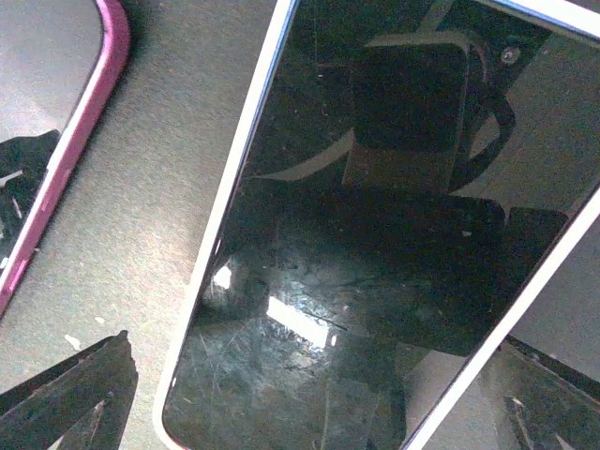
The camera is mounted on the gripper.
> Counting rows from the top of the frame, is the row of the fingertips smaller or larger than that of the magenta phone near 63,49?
larger
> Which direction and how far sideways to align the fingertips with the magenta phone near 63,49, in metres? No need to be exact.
left by 0.06
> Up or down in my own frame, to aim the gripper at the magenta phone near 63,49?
up
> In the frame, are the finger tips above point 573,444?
yes
